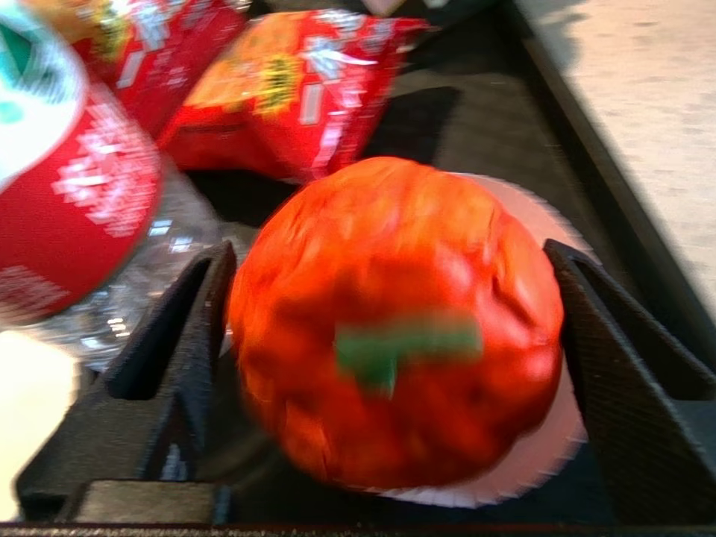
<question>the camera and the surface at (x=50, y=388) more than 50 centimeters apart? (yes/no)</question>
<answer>no</answer>
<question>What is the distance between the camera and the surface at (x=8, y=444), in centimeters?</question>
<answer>approx. 19.2 centimeters</answer>
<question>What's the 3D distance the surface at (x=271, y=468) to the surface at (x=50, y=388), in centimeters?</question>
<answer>approx. 10.8 centimeters</answer>
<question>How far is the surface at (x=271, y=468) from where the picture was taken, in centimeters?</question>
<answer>approx. 16.5 centimeters</answer>
